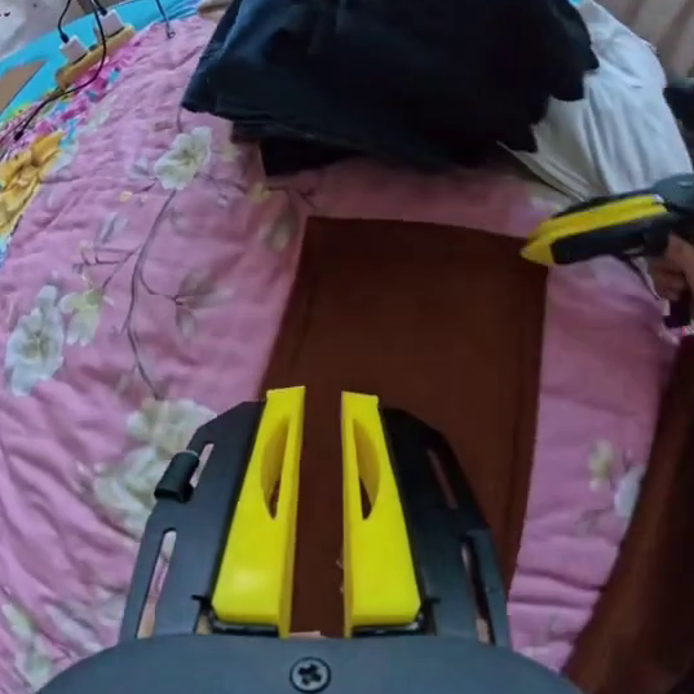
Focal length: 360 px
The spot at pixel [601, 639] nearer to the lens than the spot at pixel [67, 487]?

Yes.

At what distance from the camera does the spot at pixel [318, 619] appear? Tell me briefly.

248 mm from the camera.

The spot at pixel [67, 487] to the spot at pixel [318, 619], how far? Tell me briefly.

~309 mm

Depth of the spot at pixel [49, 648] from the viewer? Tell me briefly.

It's 258 mm away.

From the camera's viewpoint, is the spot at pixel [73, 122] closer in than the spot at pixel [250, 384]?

No.

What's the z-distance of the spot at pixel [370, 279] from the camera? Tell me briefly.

Maybe 331 mm.

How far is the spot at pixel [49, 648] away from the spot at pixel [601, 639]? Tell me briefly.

My estimate is 633 mm.

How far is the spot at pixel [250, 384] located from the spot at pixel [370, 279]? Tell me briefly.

Just about 145 mm.

